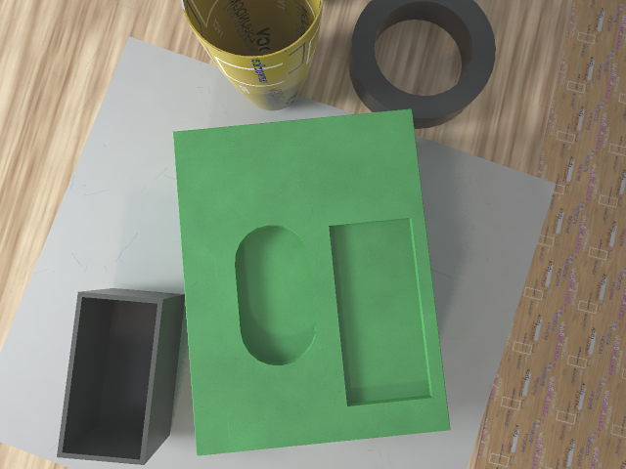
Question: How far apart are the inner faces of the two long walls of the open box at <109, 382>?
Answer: 51 mm.

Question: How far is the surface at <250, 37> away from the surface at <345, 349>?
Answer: 241 mm.

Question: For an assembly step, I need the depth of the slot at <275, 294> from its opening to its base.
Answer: 10 mm.

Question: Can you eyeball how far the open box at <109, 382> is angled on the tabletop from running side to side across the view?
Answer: 85°.

